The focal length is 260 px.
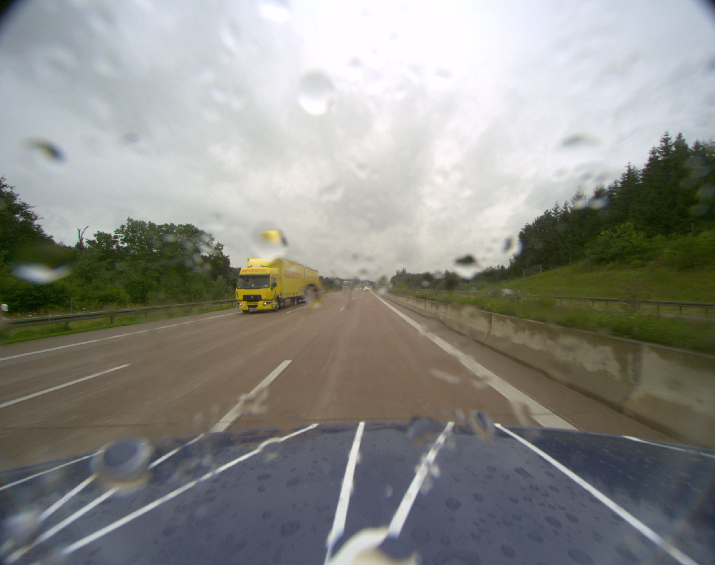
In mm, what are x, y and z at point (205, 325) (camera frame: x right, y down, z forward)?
(-7672, 2168, 13434)

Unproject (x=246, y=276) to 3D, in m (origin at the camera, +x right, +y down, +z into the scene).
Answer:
(-7.49, -0.40, 17.96)

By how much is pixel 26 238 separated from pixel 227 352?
130 ft

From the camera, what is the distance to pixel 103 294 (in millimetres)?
27835

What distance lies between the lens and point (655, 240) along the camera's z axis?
32.8m

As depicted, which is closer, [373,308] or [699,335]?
[699,335]

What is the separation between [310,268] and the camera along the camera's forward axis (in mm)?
30628

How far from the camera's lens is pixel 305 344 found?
795 cm

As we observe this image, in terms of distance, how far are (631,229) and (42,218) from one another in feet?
239

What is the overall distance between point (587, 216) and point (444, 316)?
58.4 m

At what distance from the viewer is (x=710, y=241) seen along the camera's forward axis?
83.5 feet

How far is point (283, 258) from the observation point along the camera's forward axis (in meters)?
20.0

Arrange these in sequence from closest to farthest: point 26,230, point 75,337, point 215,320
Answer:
1. point 75,337
2. point 215,320
3. point 26,230

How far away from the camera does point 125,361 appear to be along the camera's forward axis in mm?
6716

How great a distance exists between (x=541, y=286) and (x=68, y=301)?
58728mm

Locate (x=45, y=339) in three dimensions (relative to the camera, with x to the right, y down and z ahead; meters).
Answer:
(-11.75, 2.16, 10.15)

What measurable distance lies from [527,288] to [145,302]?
58.0 m

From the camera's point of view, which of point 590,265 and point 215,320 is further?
point 590,265

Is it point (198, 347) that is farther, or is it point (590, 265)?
point (590, 265)

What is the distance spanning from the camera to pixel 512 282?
185ft

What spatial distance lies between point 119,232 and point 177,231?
8.37 metres

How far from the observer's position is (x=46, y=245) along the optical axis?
101 ft

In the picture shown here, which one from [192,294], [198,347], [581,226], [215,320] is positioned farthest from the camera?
[581,226]
